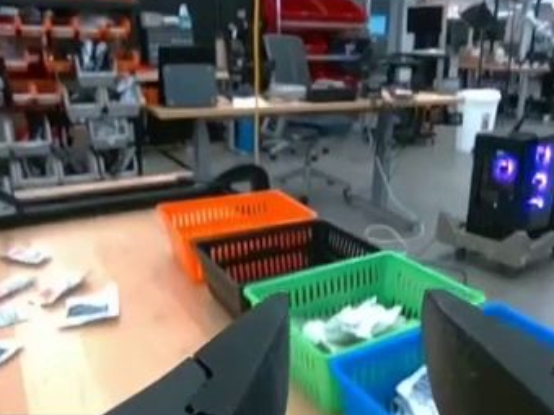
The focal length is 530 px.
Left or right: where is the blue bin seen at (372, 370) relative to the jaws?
Right

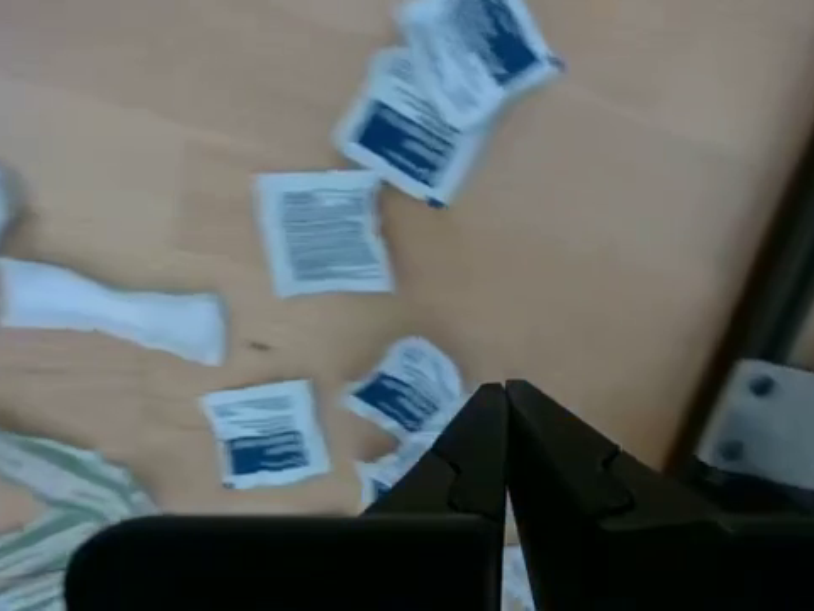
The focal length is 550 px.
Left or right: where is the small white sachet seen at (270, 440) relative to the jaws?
Left

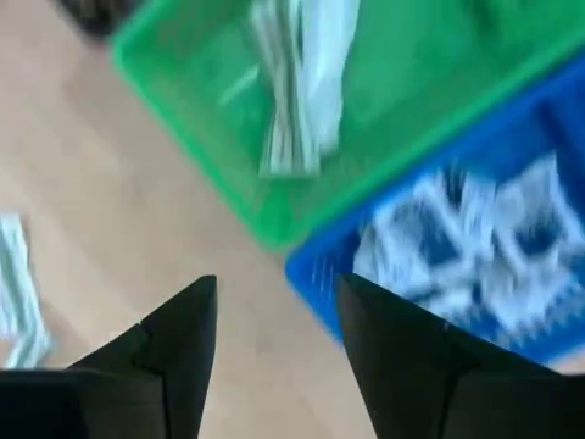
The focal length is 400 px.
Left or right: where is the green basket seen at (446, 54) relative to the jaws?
Right

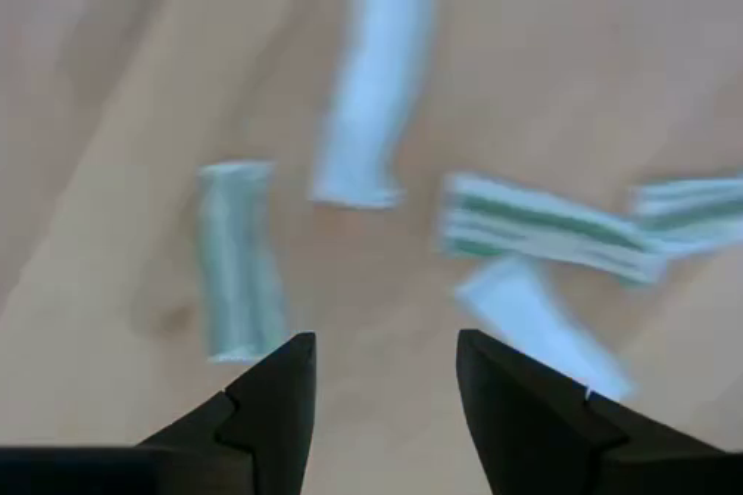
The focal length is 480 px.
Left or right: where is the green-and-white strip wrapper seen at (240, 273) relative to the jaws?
Left

